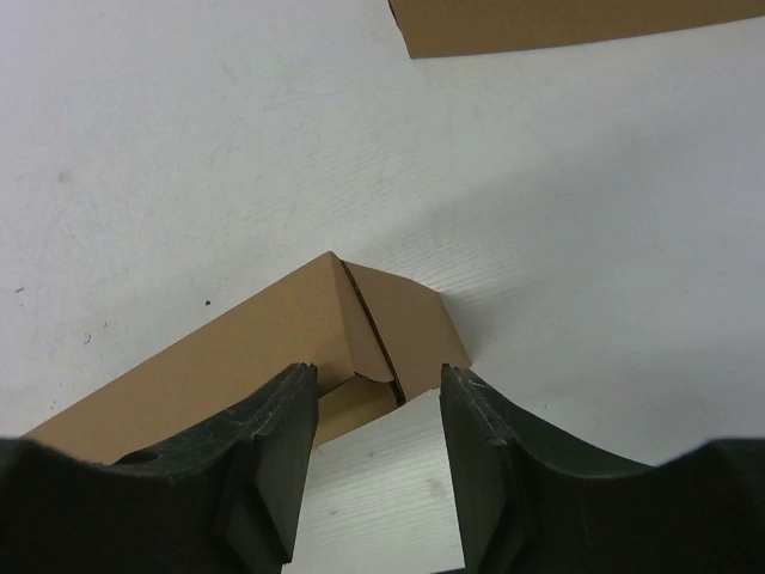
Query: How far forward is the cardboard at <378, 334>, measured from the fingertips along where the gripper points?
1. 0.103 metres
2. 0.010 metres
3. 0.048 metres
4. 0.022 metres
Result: 4
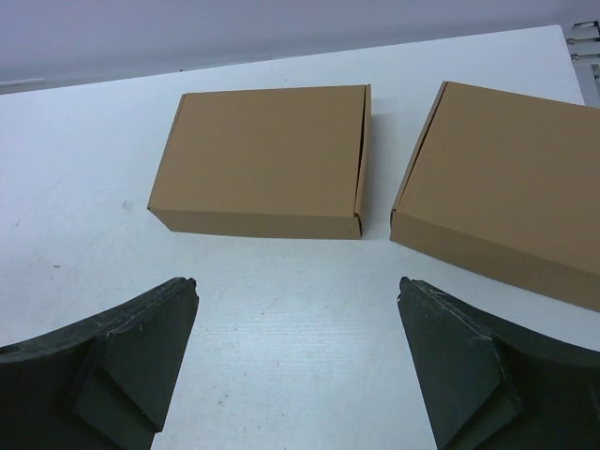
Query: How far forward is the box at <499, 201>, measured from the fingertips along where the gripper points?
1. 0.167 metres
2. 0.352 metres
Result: 1
